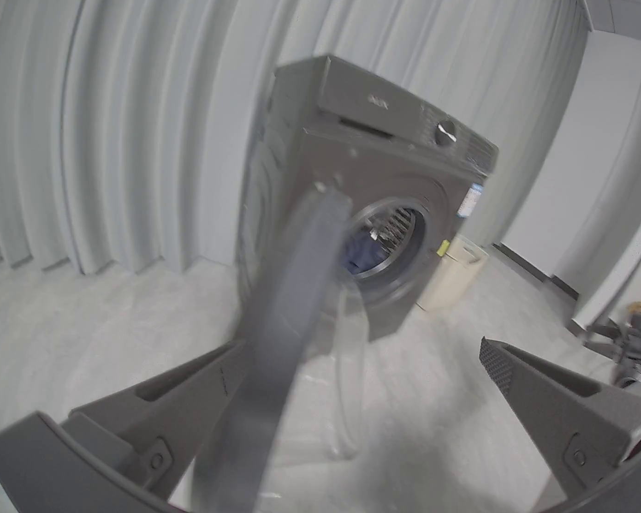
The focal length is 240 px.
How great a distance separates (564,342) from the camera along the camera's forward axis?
1.127 meters

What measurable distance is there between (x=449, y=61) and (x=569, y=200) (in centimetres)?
211.9

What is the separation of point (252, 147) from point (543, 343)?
1949 millimetres

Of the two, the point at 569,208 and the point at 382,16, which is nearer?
the point at 382,16

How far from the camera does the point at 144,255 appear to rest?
893mm

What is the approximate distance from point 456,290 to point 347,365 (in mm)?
747

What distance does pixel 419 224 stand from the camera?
632 mm

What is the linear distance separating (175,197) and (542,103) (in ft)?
8.442

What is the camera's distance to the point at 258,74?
629 mm

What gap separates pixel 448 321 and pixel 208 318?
1.130 m

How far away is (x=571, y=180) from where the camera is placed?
4.930ft

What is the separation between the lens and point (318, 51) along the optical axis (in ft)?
2.097

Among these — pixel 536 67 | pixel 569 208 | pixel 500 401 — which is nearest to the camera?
pixel 500 401

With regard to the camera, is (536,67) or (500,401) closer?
(500,401)

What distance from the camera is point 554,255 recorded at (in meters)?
1.797

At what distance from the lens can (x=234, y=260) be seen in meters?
1.068

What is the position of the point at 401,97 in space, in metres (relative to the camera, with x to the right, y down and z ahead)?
(0.137, -0.282, 0.349)

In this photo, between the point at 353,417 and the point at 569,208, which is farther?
the point at 569,208

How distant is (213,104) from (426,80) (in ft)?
3.032

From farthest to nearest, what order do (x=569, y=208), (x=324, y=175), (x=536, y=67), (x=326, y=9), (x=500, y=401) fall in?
(x=569, y=208), (x=536, y=67), (x=500, y=401), (x=326, y=9), (x=324, y=175)

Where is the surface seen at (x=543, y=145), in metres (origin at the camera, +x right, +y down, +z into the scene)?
(2.149, -1.036, 1.518)

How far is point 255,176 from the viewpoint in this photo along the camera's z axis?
2.137ft

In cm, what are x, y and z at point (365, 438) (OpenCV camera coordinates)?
(11.1, 55.2, 62.7)
